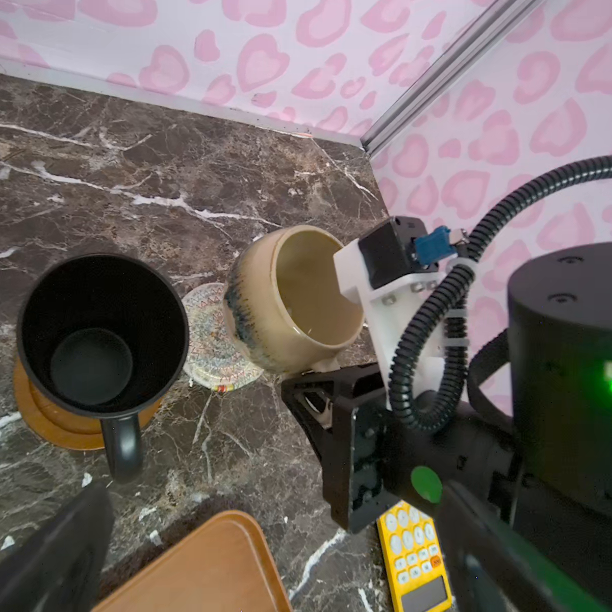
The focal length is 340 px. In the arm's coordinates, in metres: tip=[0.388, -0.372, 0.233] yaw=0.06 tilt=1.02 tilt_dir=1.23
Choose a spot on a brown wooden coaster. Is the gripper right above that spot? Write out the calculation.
Brown wooden coaster: pixel (61, 428)
Where the gripper would land: (113, 488)
Gap right in the picture ~ -0.043 m
Gap up in the picture ~ 0.039 m
Picture right, in the arm's axes = (cos(yaw), sin(yaw)) = (cos(0.06), sin(0.06)) = (0.998, 0.060)
Picture up, in the arm's axes = (-sin(yaw), cos(yaw)) = (-0.060, 0.998)
Move = gap right * picture right + gap up * picture up = -0.043 * (0.998, 0.060) + 0.039 * (-0.060, 0.998) = (-0.045, 0.036) m
Goal = tip + move = (0.388, -0.372) + (-0.045, 0.036) = (0.343, -0.336) m
Distance to move = sqrt((-0.045)**2 + 0.036**2) = 0.058 m
Lined up (within 0.02 m)? 0.058 >= 0.02, so no
